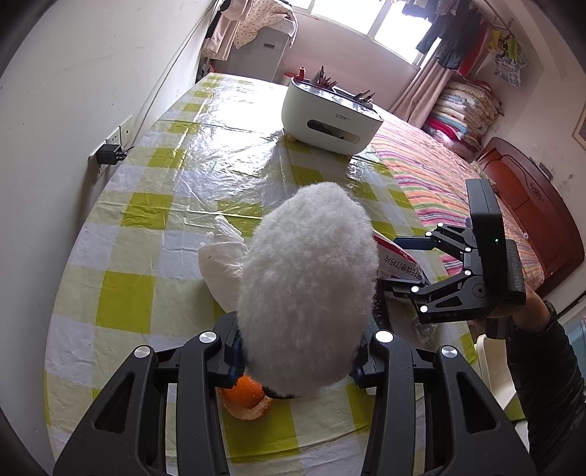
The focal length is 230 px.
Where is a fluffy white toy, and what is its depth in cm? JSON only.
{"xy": [310, 266], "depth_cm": 7.5}
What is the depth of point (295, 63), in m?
1.893
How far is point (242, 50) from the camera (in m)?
1.315
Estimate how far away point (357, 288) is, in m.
0.075
